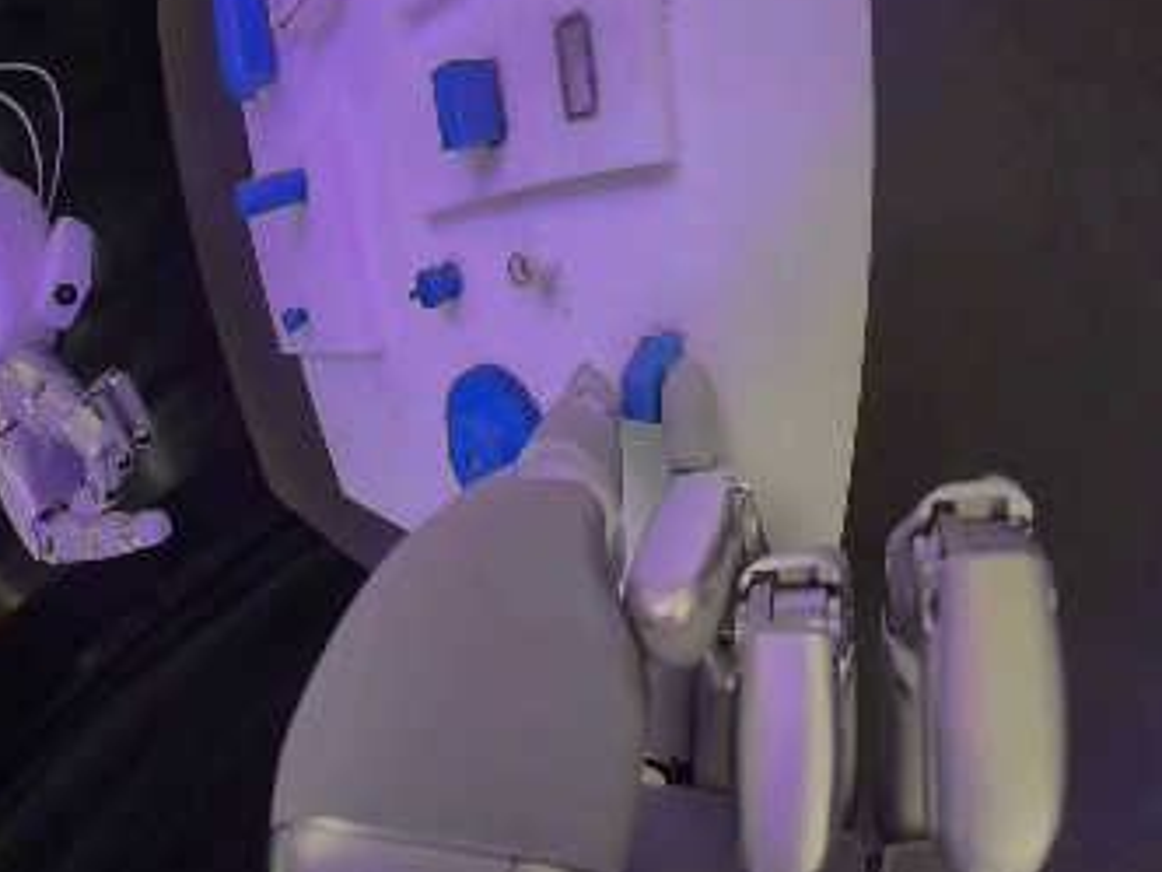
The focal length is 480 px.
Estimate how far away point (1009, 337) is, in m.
0.091
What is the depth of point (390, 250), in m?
0.206
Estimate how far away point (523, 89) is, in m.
0.126
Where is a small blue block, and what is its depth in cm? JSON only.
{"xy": [467, 92], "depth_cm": 12.1}
